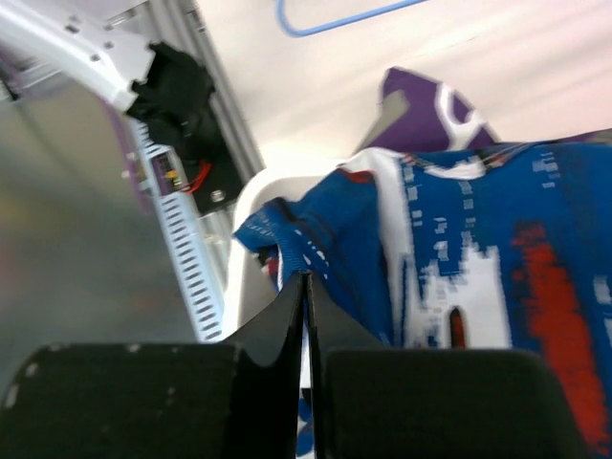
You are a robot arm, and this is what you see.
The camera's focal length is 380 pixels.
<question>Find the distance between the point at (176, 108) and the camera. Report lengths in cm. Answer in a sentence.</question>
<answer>It's 37.7 cm away.</answer>
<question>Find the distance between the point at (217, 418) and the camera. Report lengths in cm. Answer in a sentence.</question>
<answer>It's 3.1 cm away.</answer>
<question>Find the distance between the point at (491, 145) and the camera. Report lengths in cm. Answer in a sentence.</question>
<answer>It's 23.2 cm away.</answer>
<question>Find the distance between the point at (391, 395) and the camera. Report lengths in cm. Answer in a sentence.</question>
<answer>It's 3.1 cm away.</answer>
